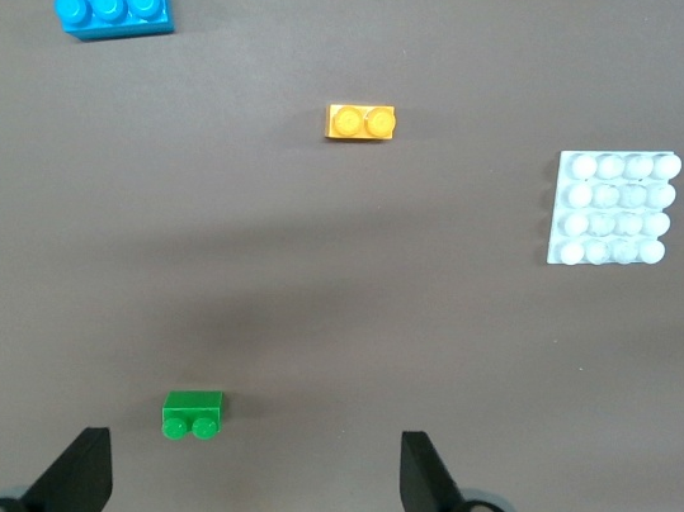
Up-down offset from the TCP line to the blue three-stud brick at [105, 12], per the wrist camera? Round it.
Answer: up: 25cm
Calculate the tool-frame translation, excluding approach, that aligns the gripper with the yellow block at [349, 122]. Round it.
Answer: right: 7cm; up: 16cm
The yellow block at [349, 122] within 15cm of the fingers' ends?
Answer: nope
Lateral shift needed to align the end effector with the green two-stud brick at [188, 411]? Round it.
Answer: left: 10cm
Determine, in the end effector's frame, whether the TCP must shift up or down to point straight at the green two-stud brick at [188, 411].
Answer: down
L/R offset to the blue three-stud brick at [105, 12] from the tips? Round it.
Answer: left: 15cm
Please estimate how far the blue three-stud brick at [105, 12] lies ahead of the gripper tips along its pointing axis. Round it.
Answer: about 27cm
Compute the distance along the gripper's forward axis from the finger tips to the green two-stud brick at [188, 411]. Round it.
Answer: about 37cm
